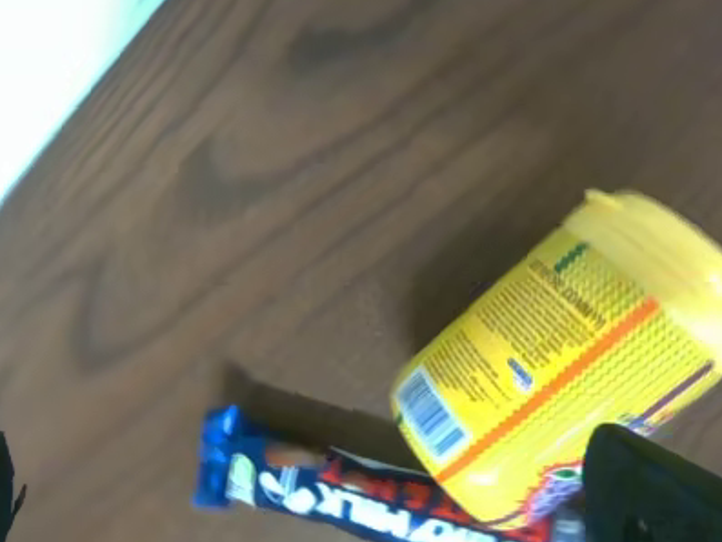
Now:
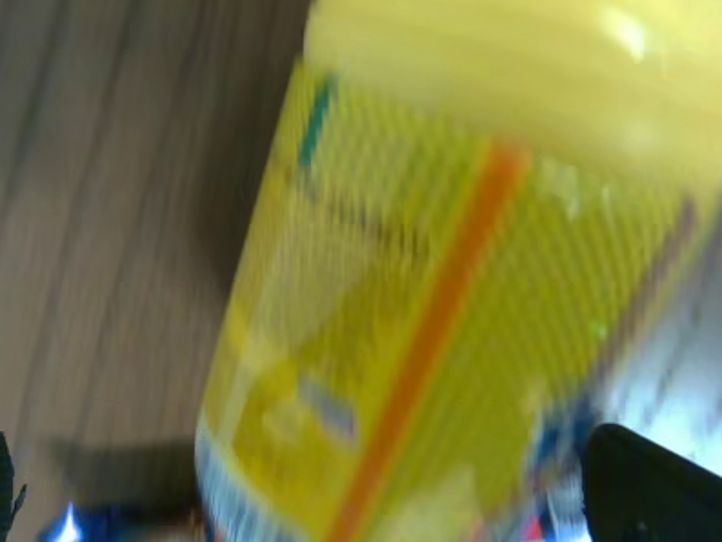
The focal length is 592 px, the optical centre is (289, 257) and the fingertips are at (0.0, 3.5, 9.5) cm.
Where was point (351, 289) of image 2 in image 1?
[559, 325]
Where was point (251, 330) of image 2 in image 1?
[488, 333]
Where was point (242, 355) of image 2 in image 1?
[474, 340]
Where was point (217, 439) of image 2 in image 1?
[433, 377]
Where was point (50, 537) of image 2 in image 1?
[214, 417]
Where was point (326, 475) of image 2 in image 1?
[498, 410]
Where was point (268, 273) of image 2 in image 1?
[512, 311]
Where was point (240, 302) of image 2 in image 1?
[483, 320]
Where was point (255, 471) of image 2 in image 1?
[456, 396]
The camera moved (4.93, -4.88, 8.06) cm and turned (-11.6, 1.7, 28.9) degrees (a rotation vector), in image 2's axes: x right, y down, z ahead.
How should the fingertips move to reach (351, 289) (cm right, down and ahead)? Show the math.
In image 1: (559, 325)
Lens distortion: small
Without the rotation = (559, 325) rotated by (11.6, -1.7, -28.9) degrees = (513, 74)
Parallax in y = 74 - 289 = -215 px
Pixels from centre = 74 - 257 = -183 px
Depth = (focal length * move down - pixels from centre * move ahead) / parallax = (592 * (-4.88) - (-183) * 8.06) / (-215) = (-2888.96 - (-1474.98)) / (-215) = -1413.98 / (-215) = 6.6 cm
Right of the camera = (x - centre x) * depth / focal length = (351 - 289) * 6.6 / 592 = 0.7 cm
Down from the camera = (y - centre y) * depth / focal length = (289 - 257) * 6.6 / 592 = 0.4 cm
Offset = (right, down, depth) - fingertips = (0.7, 0.4, 6.6) - (0.0, 3.5, 9.5) = (0.7, -3.1, -2.9) cm
Between the fingers? no
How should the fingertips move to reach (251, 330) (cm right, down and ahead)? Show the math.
In image 1: (488, 333)
Lens distortion: small
Without the rotation = (488, 333) rotated by (11.6, -1.7, -28.9) degrees = (454, 116)
Parallax in y = 116 - 330 = -214 px
Pixels from centre = 116 - 257 = -141 px
Depth = (focal length * move down - pixels from centre * move ahead) / parallax = (592 * (-4.88) - (-141) * 8.06) / (-214) = (-2888.96 - (-1136.46)) / (-214) = -1752.5 / (-214) = 8.2 cm
Right of the camera = (x - centre x) * depth / focal length = (251 - 289) * 8.2 / 592 = -0.5 cm
Down from the camera = (y - centre y) * depth / focal length = (330 - 257) * 8.2 / 592 = 1.0 cm
Offset = (right, down, depth) - fingertips = (-0.5, 1.0, 8.2) - (0.0, 3.5, 9.5) = (-0.5, -2.5, -1.3) cm
Between the fingers? no
